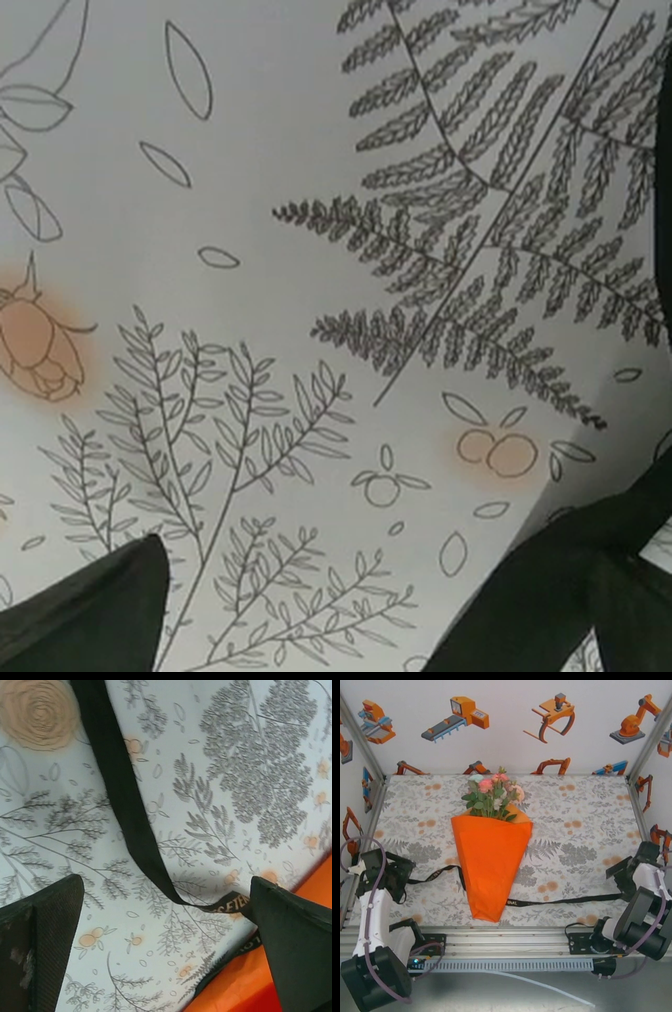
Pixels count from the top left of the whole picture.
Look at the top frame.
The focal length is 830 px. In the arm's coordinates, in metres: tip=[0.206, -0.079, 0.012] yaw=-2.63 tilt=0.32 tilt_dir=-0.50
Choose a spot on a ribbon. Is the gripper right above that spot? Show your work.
Ribbon: pixel (549, 587)
Going straight down, the gripper lands at: (381, 540)
Error right in the picture ≈ 0.031 m
Error up in the picture ≈ -0.006 m
Picture right, in the arm's axes = (cos(yaw), sin(yaw)) = (cos(-2.63), sin(-2.63)) = (-0.872, -0.490)
Picture up, in the arm's axes = (-sin(yaw), cos(yaw)) = (0.490, -0.872)
Move = error right × picture right + error up × picture up = 0.031 × (-0.872, -0.490) + (-0.006) × (0.490, -0.872) = (-0.030, -0.010) m
Goal = tip + move = (0.206, -0.079) + (-0.030, -0.010) = (0.176, -0.089) m
Length of the move = √((-0.030)² + (-0.010)²) = 0.032 m
Lined up (within 0.02 m)? 0.032 ≥ 0.02, so no
